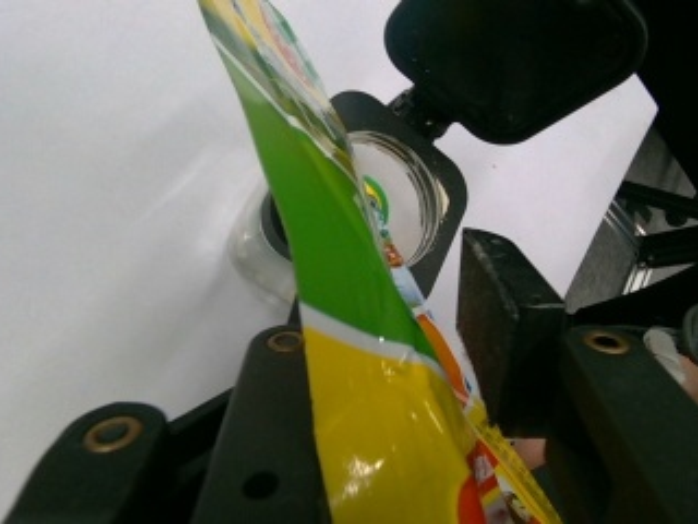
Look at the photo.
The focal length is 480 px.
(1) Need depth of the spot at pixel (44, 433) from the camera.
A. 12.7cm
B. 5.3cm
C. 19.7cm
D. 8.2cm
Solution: C.
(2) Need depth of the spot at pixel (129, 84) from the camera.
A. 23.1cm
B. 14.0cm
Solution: A.
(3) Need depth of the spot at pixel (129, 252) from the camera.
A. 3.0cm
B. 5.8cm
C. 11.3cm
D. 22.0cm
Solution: D.
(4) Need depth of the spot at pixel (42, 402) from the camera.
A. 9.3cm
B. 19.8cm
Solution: B.
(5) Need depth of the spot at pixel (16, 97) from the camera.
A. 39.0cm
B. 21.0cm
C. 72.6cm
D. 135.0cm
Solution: B.
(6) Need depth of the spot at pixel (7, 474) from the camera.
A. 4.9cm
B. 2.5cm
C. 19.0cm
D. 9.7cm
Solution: C.
